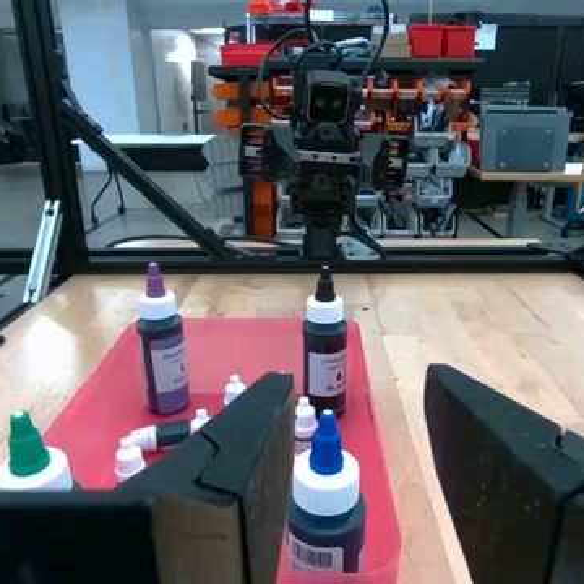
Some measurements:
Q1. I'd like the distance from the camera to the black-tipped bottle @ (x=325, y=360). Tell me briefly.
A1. 39.7 cm from the camera.

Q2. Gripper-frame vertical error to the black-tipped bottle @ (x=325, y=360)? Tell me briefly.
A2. It's 13.1 cm down in the gripper's frame.

